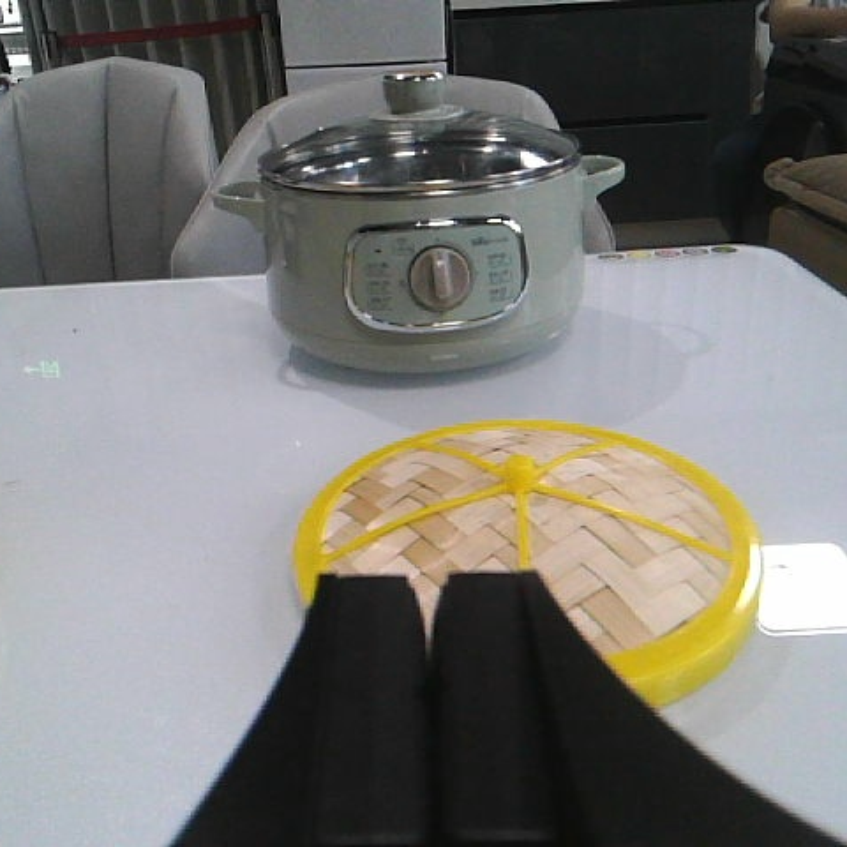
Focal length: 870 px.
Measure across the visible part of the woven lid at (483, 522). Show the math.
True size ≈ 21.5 cm
Opposite edges: (337, 478), (756, 604)
Size in pixels = √((756 − 337)² + (604 − 478)²) = 438 px
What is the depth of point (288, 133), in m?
0.985
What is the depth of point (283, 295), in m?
0.618
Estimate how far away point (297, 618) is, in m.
0.396
